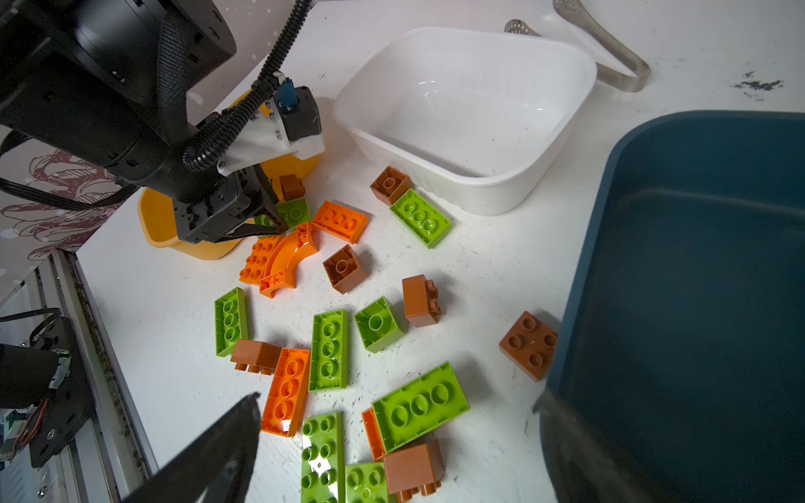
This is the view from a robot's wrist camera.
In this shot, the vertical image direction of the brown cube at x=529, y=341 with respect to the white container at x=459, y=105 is down.
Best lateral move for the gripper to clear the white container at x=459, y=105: left.
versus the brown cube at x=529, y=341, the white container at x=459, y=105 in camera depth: farther
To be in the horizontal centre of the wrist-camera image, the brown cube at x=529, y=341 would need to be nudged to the left.
